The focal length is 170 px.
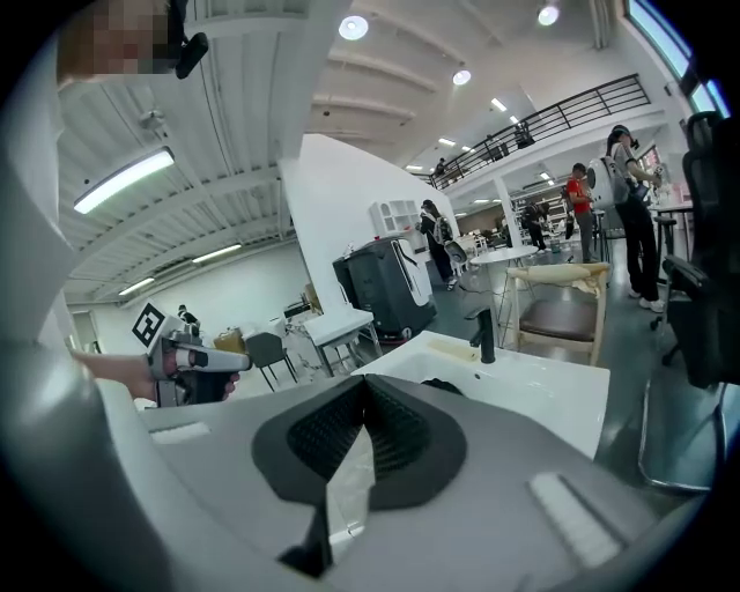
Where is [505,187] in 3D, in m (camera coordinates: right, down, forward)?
(3.954, -2.954, 3.772)

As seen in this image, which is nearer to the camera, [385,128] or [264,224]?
[264,224]

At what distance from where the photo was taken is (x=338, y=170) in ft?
9.315

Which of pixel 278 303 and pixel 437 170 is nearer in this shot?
pixel 278 303

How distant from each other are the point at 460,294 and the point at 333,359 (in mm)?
2132

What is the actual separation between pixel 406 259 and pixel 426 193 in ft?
9.809

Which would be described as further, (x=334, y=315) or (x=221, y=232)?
(x=221, y=232)

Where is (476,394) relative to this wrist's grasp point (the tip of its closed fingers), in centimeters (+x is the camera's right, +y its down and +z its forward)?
(36.2, 27.9, 35.6)

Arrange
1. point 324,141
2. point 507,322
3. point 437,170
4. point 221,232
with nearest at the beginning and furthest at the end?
1. point 507,322
2. point 324,141
3. point 221,232
4. point 437,170

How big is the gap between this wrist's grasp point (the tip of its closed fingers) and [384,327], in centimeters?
177.6

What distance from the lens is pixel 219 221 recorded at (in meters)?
2.809

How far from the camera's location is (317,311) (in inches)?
89.65

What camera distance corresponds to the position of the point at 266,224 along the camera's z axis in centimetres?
360.5

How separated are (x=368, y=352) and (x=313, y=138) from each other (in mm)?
3787

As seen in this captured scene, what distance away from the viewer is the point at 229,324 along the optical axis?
4011 mm

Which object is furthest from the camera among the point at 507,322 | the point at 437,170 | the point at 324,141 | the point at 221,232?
the point at 437,170

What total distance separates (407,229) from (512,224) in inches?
138.82

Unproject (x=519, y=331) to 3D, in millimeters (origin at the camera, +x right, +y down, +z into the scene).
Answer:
(679, 176, 624)

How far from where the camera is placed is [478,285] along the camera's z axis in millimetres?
2720

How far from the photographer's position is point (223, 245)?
346.9 centimetres

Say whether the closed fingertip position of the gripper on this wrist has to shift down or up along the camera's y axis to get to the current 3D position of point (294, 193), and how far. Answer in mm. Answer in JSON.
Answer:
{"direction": "up", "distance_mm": 1213}

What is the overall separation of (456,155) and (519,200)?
254.9cm

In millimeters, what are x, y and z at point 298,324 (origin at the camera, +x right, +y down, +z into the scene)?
(-835, 402, 2066)

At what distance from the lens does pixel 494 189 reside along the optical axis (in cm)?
421.5

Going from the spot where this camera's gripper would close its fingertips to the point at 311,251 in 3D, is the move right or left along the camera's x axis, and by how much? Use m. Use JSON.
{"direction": "left", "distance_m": 0.645}

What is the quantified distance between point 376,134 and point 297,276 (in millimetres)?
5155

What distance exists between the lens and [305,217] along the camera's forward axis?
193.6 centimetres
